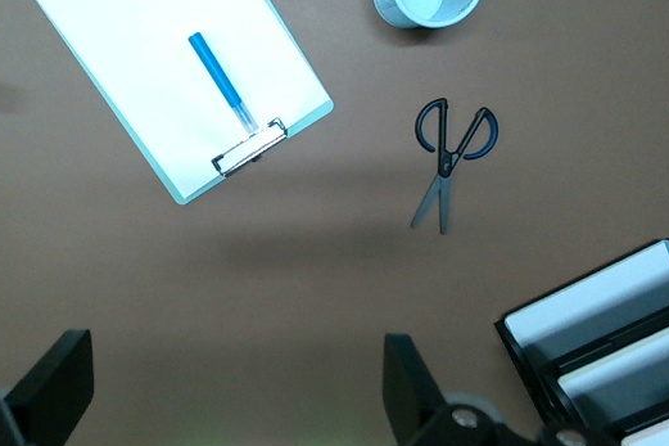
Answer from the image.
[request] how far do the fingers have to go forward to get to the blue marker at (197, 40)
(A) 65 millimetres (B) 412 millimetres (C) 223 millimetres (D) 121 millimetres
[reply] (B) 412 millimetres
[request] is the blue marker more right than the gripper fingers
(A) Yes (B) No
[reply] (B) No
[request] vertical gripper-frame offset to the blue marker?
(A) up by 153 millimetres (B) down by 153 millimetres
[reply] (A) up by 153 millimetres
